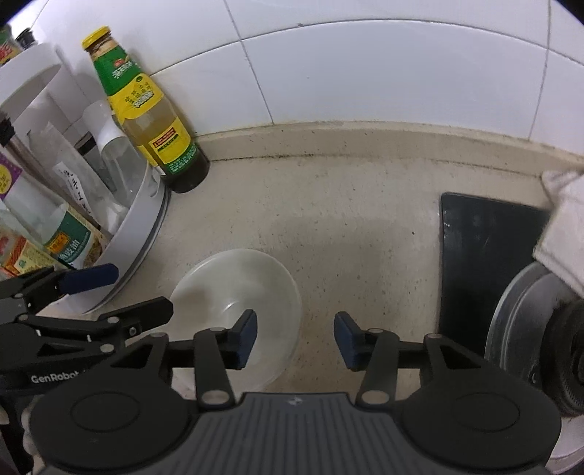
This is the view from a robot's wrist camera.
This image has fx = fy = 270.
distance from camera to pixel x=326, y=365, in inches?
Roughly 8.0 in from the viewpoint.

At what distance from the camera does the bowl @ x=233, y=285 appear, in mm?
Close to 210 mm.

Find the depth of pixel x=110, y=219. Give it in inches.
12.0 in from the camera.

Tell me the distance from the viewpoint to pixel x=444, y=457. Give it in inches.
1.3 in from the camera.

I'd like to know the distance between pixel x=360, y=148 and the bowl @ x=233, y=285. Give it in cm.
~22.1 cm

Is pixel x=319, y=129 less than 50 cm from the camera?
yes

